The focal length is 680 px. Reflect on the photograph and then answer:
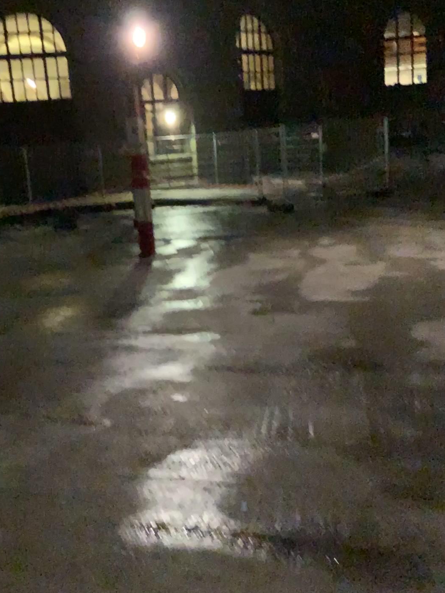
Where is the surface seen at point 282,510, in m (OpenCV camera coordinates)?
(0.23, 0.83, 2.70)

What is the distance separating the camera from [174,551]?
2443mm

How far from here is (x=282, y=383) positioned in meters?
4.19

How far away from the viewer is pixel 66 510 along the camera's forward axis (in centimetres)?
277

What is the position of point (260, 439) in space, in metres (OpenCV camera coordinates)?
(0.18, 0.70, 3.37)

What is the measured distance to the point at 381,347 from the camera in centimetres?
473

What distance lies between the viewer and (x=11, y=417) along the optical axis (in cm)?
381

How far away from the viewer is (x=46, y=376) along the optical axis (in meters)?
4.54

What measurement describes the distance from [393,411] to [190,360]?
5.16ft

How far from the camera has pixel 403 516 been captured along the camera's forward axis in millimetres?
2615

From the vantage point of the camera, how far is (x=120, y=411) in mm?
3827

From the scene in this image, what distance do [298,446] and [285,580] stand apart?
1051 mm

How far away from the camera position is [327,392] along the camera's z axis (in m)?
3.98

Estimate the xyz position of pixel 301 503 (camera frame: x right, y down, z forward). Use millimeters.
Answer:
(312, 821, 2740)
